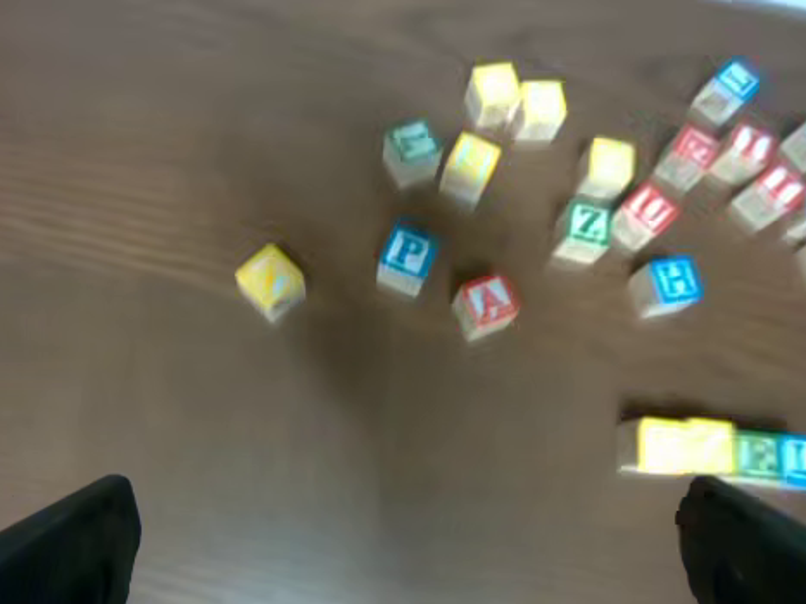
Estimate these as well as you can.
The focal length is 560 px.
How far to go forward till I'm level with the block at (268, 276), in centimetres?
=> The block at (268, 276) is 24.2 centimetres ahead.
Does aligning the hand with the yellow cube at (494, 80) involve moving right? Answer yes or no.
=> yes
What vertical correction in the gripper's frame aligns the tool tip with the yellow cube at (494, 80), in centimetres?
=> Move the gripper 4.4 centimetres up.
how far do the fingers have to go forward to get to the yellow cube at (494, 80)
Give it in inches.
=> Around 14.2 inches forward.
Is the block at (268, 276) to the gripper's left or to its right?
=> Easy: left.
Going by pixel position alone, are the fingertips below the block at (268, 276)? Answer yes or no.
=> Yes.
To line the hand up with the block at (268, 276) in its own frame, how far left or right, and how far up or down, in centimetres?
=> Shift 8.2 centimetres left and 5.8 centimetres down.
